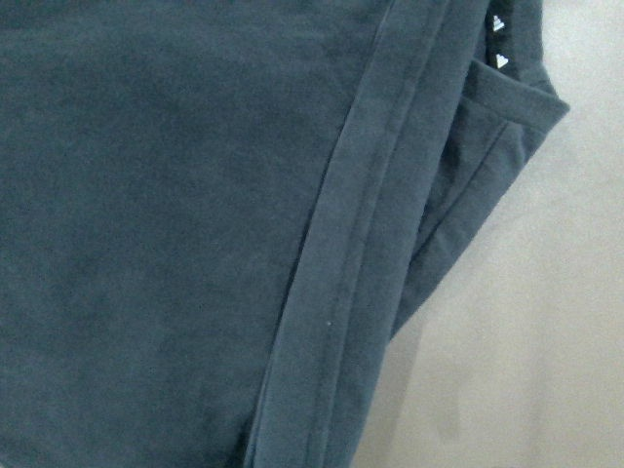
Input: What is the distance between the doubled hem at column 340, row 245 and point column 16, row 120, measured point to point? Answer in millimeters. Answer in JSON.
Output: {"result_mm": 125}
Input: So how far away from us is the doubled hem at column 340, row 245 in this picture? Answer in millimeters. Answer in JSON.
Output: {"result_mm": 167}
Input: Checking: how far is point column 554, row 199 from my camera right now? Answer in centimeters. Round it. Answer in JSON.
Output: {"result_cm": 19}
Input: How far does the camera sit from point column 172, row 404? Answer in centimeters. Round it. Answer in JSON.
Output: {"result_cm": 15}
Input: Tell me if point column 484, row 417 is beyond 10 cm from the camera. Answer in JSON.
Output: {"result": true}
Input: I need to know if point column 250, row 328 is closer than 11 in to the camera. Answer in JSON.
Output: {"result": true}
